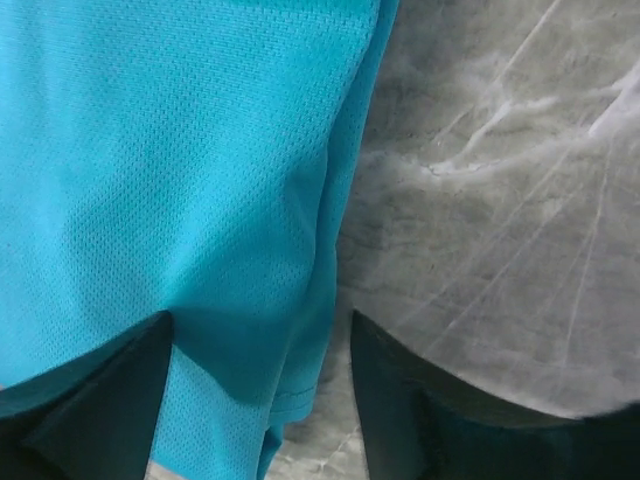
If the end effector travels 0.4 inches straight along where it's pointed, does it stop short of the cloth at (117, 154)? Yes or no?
yes

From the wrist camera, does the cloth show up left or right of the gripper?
left

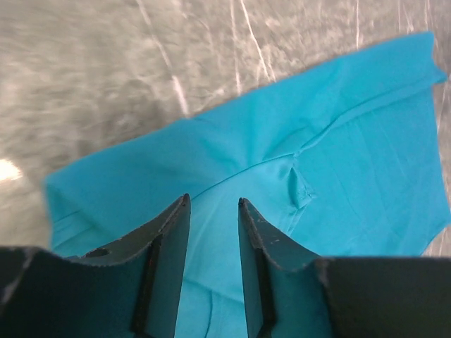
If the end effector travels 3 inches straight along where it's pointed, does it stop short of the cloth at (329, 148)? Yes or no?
yes

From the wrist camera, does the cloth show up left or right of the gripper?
right

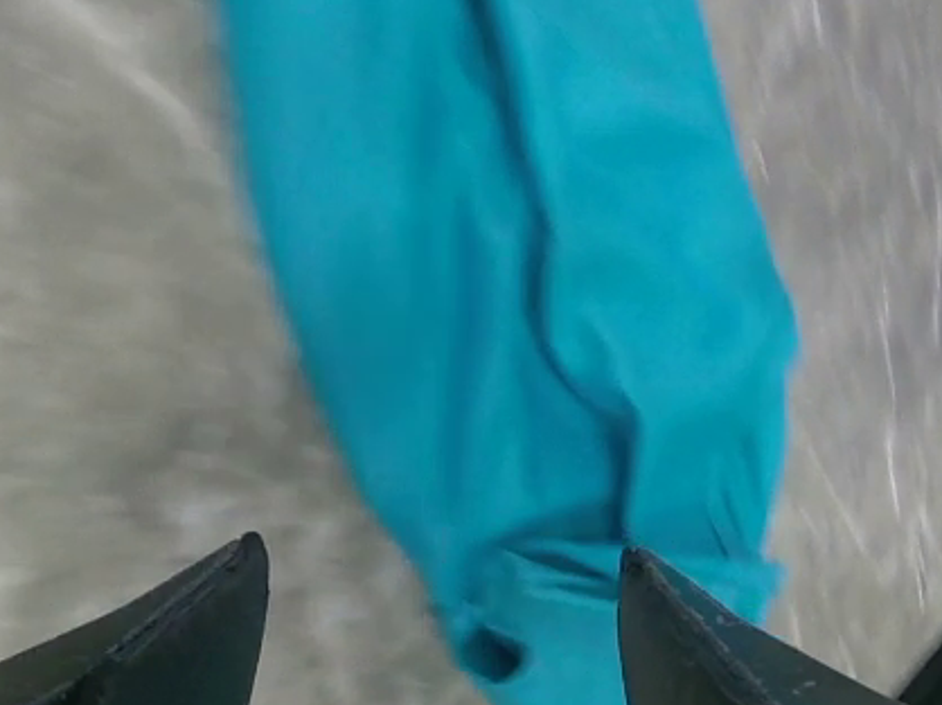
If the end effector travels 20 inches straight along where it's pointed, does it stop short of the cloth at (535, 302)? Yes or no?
no

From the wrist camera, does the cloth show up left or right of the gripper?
right

